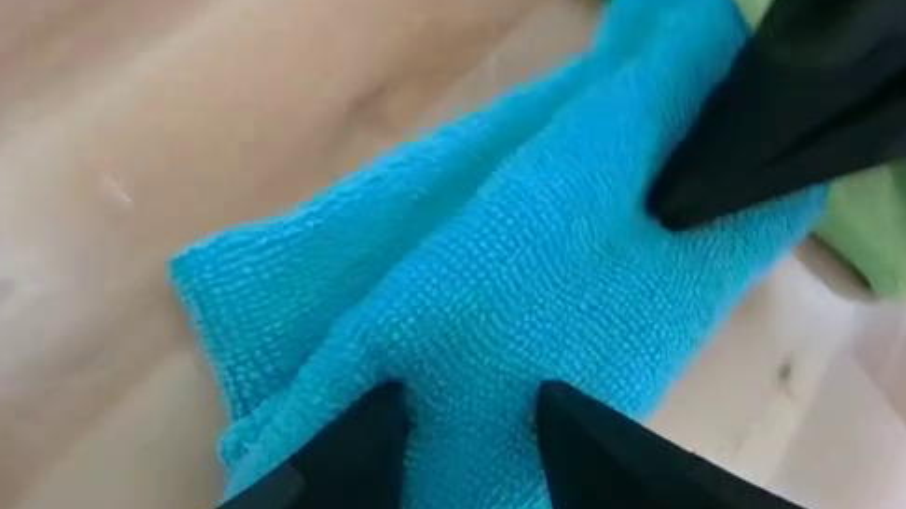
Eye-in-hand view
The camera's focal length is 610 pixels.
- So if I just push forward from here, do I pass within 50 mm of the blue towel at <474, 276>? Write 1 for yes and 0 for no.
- 1
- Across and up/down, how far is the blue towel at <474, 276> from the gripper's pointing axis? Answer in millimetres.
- Right by 2 mm; up by 21 mm
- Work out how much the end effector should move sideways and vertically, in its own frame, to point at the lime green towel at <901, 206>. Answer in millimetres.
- Right by 147 mm; up by 20 mm
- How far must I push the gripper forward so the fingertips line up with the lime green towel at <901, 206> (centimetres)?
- About 9.4 cm
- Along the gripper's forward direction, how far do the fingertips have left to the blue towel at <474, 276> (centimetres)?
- About 1.3 cm
